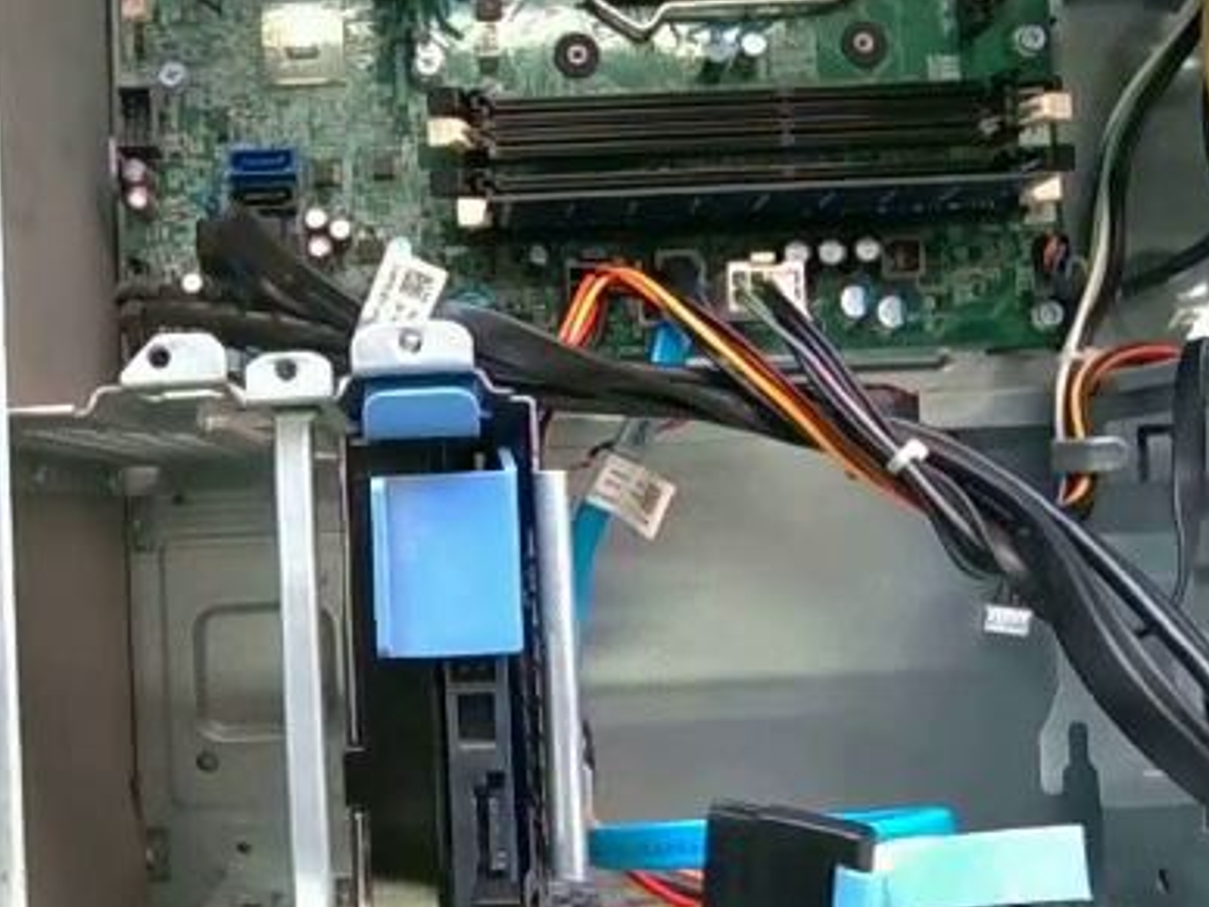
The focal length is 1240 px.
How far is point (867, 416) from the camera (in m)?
0.263
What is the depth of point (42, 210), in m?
0.260
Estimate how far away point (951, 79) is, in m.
0.320
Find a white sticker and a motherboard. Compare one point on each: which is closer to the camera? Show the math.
White sticker: pixel (627, 487), depth ≈ 28.3 cm
Motherboard: pixel (531, 1), depth ≈ 32.1 cm
Comparison: 28.3 < 32.1
Closer: white sticker
